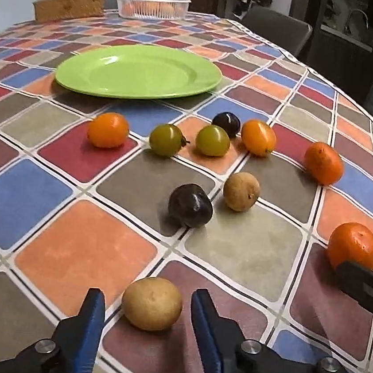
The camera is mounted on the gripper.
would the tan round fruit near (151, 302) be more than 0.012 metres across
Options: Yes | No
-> Yes
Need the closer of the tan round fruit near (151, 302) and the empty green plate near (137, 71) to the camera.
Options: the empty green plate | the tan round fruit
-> the tan round fruit
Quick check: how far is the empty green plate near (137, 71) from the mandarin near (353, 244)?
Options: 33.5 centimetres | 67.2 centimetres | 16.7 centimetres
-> 33.5 centimetres
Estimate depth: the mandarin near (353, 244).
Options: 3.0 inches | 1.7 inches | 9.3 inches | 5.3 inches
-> 5.3 inches
